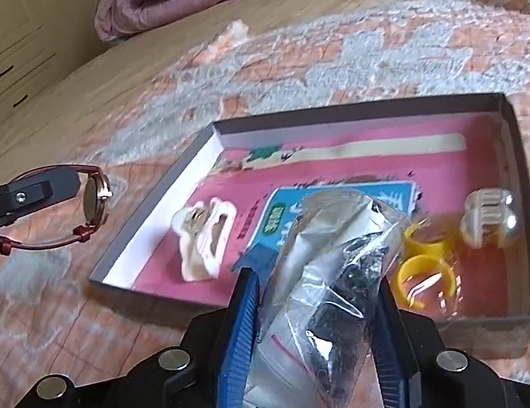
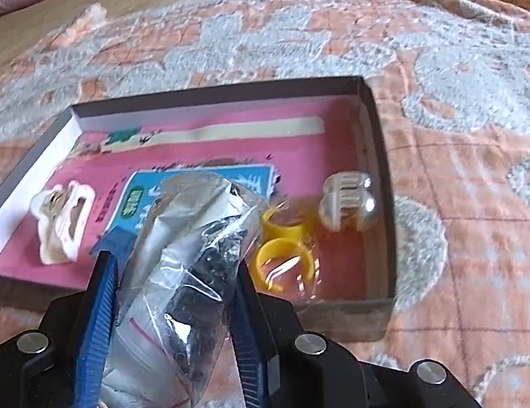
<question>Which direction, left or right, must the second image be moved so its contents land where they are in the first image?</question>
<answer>right</answer>
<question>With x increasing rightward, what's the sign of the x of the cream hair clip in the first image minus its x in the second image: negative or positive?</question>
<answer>positive</answer>
